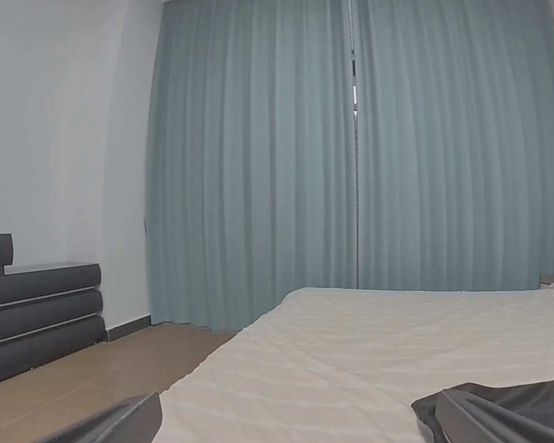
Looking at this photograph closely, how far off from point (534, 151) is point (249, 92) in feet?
6.76

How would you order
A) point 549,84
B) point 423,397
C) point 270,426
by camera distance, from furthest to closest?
point 549,84 → point 423,397 → point 270,426

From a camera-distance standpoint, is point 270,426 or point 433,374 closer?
point 270,426

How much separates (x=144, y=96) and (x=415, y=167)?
2163mm

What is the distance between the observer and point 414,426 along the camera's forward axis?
371 millimetres

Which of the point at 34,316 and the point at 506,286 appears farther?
the point at 506,286

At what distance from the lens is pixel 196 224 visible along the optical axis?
2231 millimetres

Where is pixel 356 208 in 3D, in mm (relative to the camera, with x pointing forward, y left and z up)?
(1913, -509, 89)

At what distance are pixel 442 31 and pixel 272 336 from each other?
7.639ft

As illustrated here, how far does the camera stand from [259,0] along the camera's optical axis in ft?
7.25

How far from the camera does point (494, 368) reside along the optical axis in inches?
20.60

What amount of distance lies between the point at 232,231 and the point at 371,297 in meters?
1.12

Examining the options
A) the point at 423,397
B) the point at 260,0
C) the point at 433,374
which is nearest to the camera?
the point at 423,397

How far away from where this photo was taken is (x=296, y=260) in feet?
6.56

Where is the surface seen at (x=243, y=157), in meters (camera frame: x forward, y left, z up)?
(2.146, 0.238, 0.459)

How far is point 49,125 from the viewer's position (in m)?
1.86

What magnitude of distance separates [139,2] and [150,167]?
143.4cm

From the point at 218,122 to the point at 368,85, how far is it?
1.11 metres

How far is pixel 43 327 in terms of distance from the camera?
145.7 cm

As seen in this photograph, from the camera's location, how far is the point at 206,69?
228.7 centimetres

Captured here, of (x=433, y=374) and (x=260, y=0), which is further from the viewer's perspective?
(x=260, y=0)

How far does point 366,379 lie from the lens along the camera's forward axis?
54.4 centimetres

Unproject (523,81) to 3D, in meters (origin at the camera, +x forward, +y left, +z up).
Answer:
(1.649, -1.718, 1.048)
